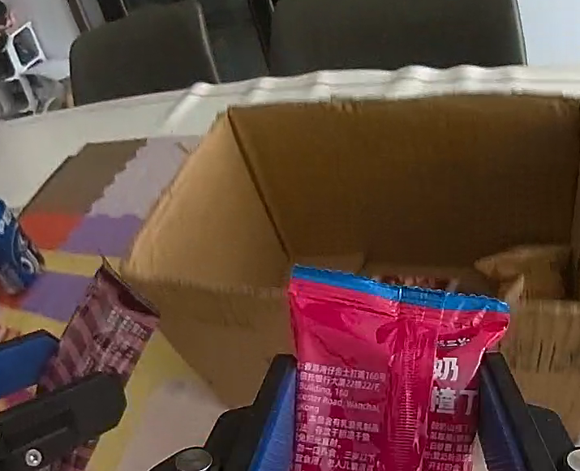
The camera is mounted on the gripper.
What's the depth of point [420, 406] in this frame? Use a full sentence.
Along the camera's viewing axis, point [420, 406] is 0.10 meters out.
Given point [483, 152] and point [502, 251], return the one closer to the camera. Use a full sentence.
Out of point [483, 152] and point [502, 251], closest to the camera is point [483, 152].
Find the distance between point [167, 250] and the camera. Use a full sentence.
Point [167, 250] sits 0.27 meters from the camera.
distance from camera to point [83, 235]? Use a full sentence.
The depth at point [83, 235] is 0.57 meters.
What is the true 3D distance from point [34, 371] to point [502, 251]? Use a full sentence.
The estimated distance from point [502, 251] to point [34, 371] is 0.30 meters.
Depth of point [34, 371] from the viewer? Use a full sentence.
Along the camera's viewing axis, point [34, 371] is 0.16 meters out.
